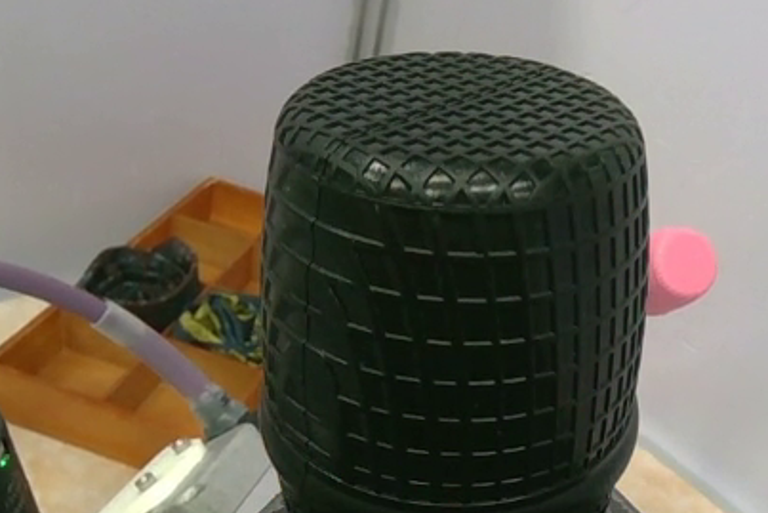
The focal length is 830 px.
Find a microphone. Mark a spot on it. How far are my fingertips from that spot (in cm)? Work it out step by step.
Where the fingertips would meet: at (456, 478), depth ≈ 14.9 cm
Microphone: at (452, 252), depth ≈ 7.4 cm
Ahead = object depth - fingertip depth = 7.4 - 14.9 = -7.5 cm
Right of the fingertips ≈ 0.2 cm
Down from the fingertips ≈ -3.0 cm
Distance = √(ahead² + right² + down²) = √((-7.5)² + 0.2² + (-3.0)²) = 8.1 cm
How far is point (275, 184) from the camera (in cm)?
8.3
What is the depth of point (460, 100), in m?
0.084
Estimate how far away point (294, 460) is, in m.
0.095
